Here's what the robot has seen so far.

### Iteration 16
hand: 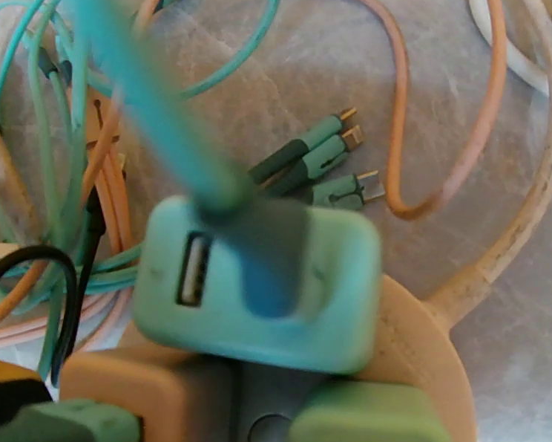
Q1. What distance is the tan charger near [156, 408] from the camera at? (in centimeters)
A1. 7.6

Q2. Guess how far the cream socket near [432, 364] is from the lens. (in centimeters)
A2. 9.6

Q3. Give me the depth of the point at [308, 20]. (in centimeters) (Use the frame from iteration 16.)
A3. 16.6

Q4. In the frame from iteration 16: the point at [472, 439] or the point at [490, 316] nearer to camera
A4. point at [472, 439]


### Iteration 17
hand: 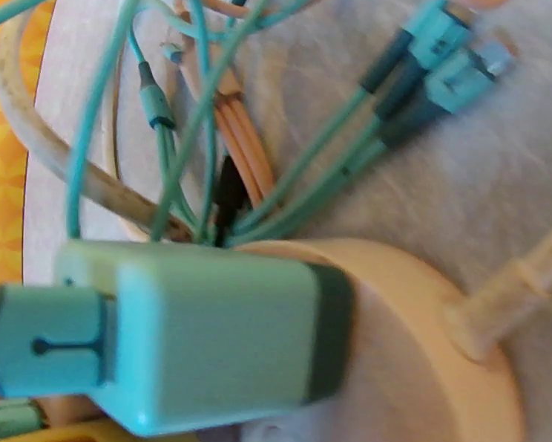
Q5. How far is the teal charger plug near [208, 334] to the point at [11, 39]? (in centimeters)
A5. 9.3

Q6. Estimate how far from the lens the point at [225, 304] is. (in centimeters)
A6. 7.1

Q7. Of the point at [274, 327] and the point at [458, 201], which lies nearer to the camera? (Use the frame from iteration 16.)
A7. point at [274, 327]

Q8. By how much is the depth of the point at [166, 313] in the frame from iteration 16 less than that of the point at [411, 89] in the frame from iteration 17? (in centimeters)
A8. 3.5

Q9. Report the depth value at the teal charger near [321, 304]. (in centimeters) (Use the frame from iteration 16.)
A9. 7.5

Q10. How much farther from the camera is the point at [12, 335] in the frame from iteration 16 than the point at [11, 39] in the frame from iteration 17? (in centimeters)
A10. 5.5

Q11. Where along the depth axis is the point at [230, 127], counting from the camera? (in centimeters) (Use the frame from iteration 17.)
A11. 15.6

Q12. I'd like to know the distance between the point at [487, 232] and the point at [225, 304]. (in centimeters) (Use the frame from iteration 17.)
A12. 6.4

